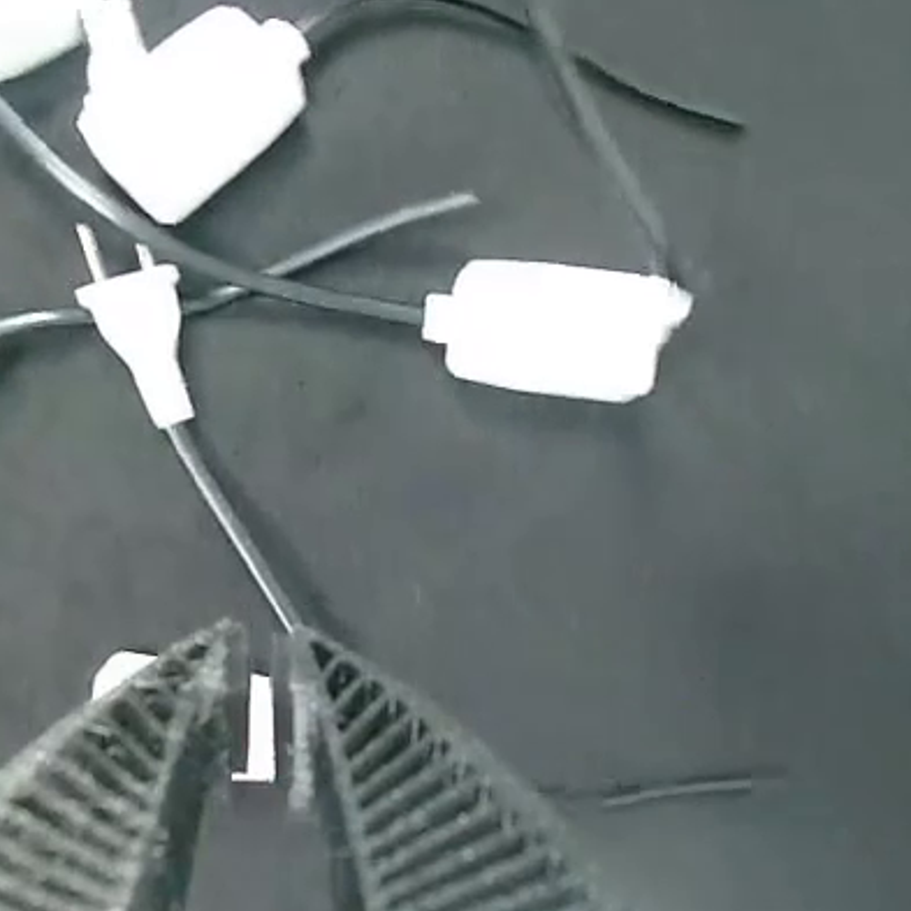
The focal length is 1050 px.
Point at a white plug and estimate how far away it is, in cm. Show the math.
Position in the image: (137, 325)
Endpoints: (97, 330), (182, 321)
Size in pixels = sqrt((182 - 97)**2 + (330 - 321)**2) = 85 px
Physical size ~ 2.2 cm
Distance = focal length * physical size / size in pixels = 1050 * 2.2 / 85 = 27.2 cm
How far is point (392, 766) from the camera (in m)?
0.104
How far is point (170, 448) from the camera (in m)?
0.278
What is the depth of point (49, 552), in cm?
27.5
